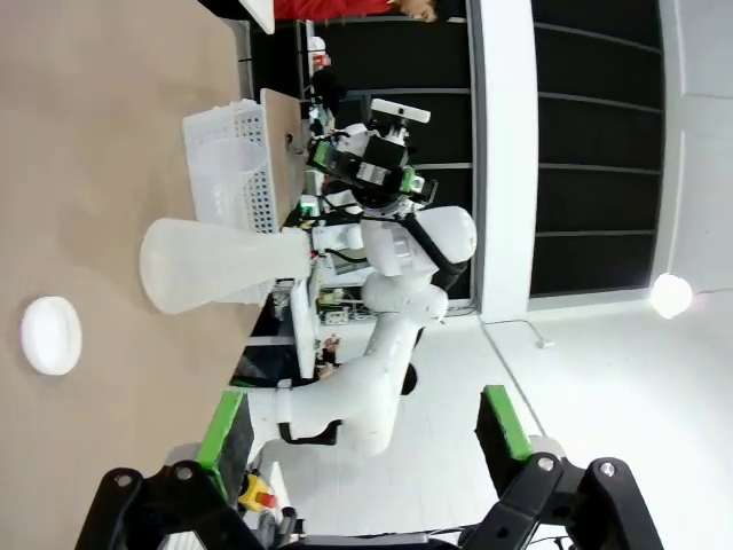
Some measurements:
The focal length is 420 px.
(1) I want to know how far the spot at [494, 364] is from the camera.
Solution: The spot at [494, 364] sits about 418.7 cm away.
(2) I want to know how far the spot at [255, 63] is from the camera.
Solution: The spot at [255, 63] sits about 376.6 cm away.
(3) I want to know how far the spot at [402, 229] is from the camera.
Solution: The spot at [402, 229] sits about 65.0 cm away.
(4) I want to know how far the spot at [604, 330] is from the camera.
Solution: The spot at [604, 330] sits about 446.6 cm away.
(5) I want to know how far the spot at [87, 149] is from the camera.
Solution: The spot at [87, 149] sits about 27.4 cm away.
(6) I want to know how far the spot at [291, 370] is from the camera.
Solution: The spot at [291, 370] sits about 236.8 cm away.
